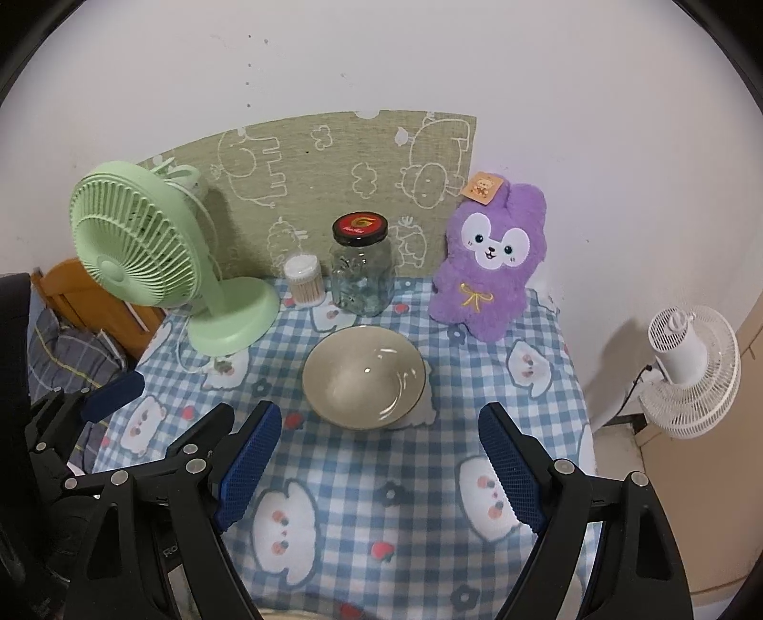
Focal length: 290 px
### Putting the green fan and the purple plush toy in a lunchbox without changing their sideways order in the image, on which side does the green fan end up: left or right?
Left.

### If this photo were mirrored side-to-side, on which side of centre would the purple plush toy be: left or right?
Left.

### The green fan would fall on which page of a book spread, left or right, if the image is printed as-is?
Left.

### In a camera coordinate system whose z axis points into the scene, would the green fan sit at a higher z than the purple plush toy?
No.

### Which would a tape measure from the camera show a smaller reading for, the green fan or the purple plush toy?
The green fan.

